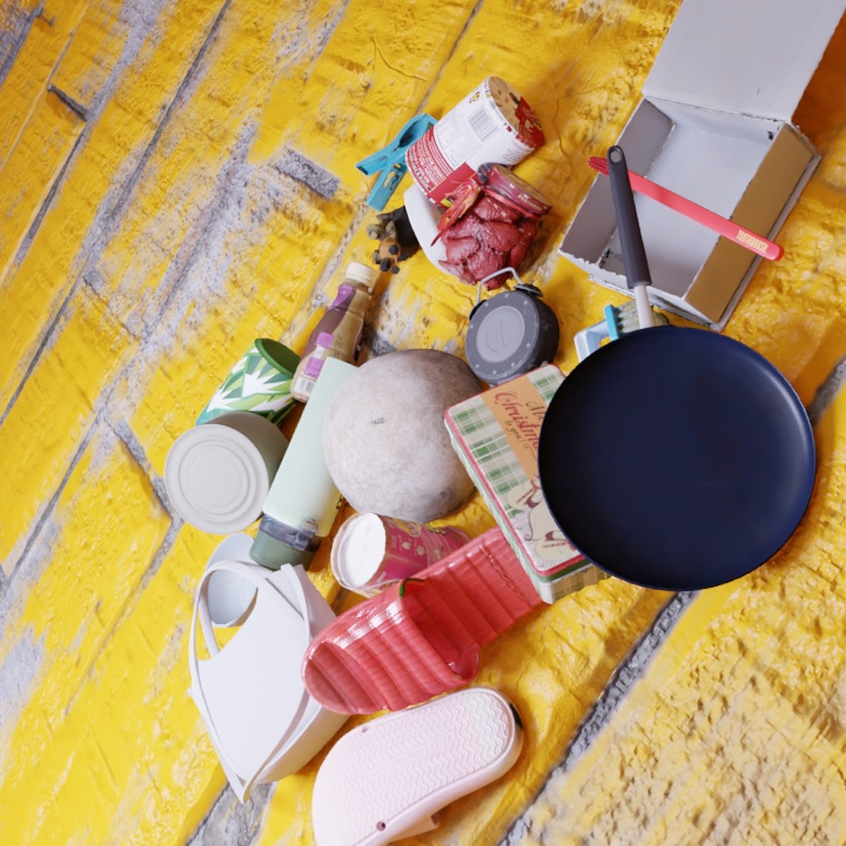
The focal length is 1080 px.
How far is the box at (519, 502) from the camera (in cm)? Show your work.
Edge pixels: (498, 386), (585, 587)
Real size: about 18.0 cm
Size in the image = sqrt((585 - 498)^2 + (587 - 386)^2) = 219 px
Depth = focal length * real size / size in the image = 1080 * 18.0 / 219 = 88.8 cm
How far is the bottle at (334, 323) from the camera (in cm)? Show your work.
Edge pixels: (361, 263), (305, 402)
Real size: about 16.8 cm
Size in the image = sqrt((361 - 305)^2 + (402 - 263)^2) = 150 px
Depth = focal length * real size / size in the image = 1080 * 16.8 / 150 = 121.0 cm
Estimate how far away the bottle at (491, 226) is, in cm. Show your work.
Edge pixels: (523, 180), (452, 275)
Real size: about 11.6 cm
Size in the image = sqrt((523 - 452)^2 + (275 - 180)^2) = 119 px
Depth = focal length * real size / size in the image = 1080 * 11.6 / 119 = 105.3 cm
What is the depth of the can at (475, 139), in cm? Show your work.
Edge pixels: (423, 191), (526, 100)
Real size: about 14.2 cm
Size in the image = sqrt((526 - 423)^2 + (191 - 100)^2) = 137 px
Depth = focal length * real size / size in the image = 1080 * 14.2 / 137 = 111.9 cm
